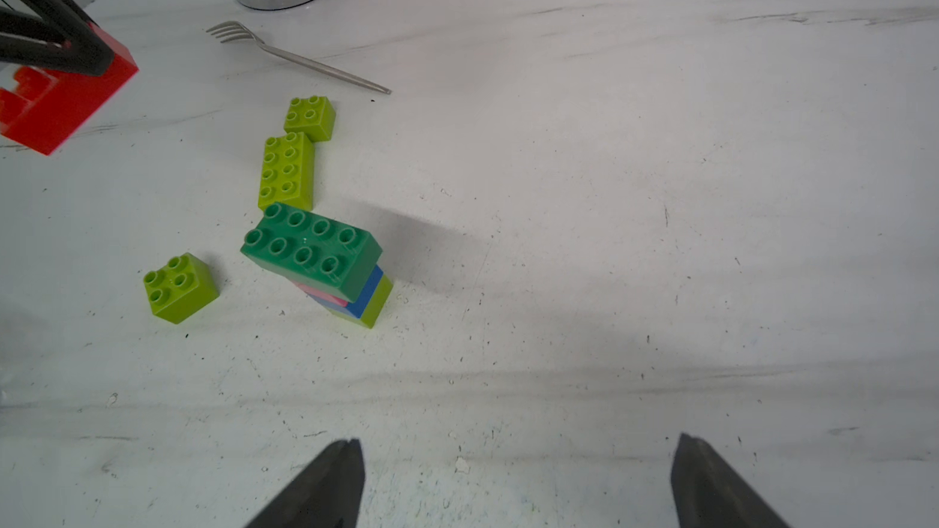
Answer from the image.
How far in the gripper's pointing direction does the small lime brick at pixel x=181, y=287 lie beyond the fingertips, in inches? 6.3 in
Would you say the small lime brick at pixel x=181, y=287 is left or right of the gripper? left
